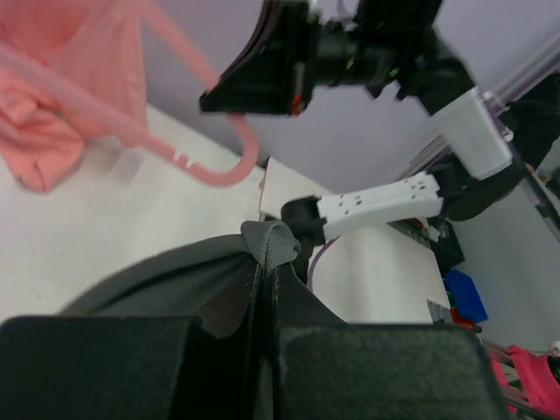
Query: How far away from the viewer does the spot at 468,272 sit? (Unit: inches) Leave out the unit.
Result: 104
Query: How far away from the viewer does the spot at 12,236 sit? (Unit: inches) Leave out the unit.
Result: 17
Query: How far away from the viewer does the spot at 198,138 sit? (Unit: inches) Leave out the unit.
Result: 30
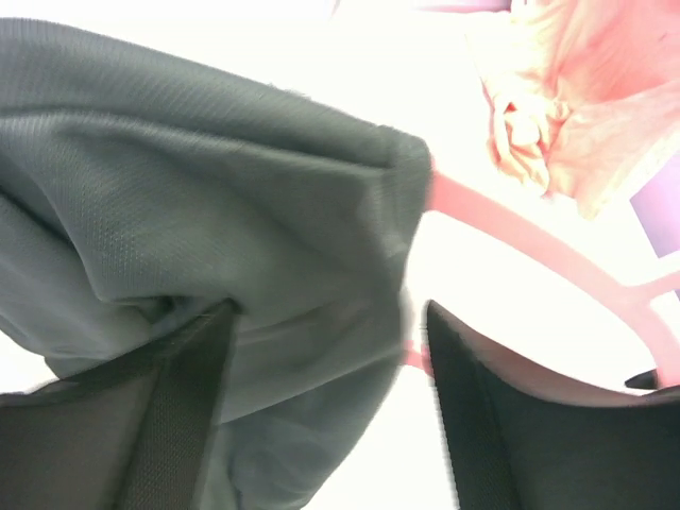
Query: How far away from the viewer does the spot at 438,73 sit? (Unit: inches) Leave out the unit.
Result: 26
Query: How far away from the viewer does the spot at 181,238 sit? (Unit: inches) Leave out the unit.
Result: 5
Query: How far away from the viewer does the spot at 337,197 sit? (Unit: inches) Leave out the unit.
Result: 4
